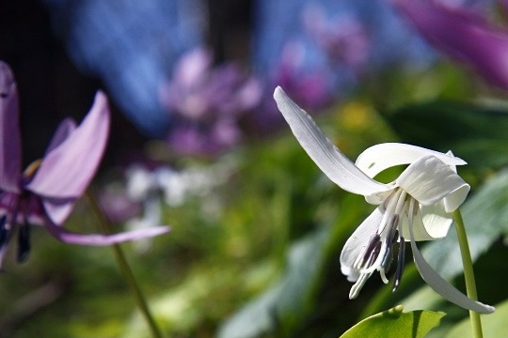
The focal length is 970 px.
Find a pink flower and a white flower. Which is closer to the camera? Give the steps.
Pink flower: at (39, 177), depth: about 22.3 cm
White flower: at (393, 199), depth: about 18.4 cm
Compare the depths: 18.4 < 22.3
Closer: white flower
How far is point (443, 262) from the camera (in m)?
0.227
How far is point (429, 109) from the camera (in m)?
0.268
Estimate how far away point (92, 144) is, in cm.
21.6
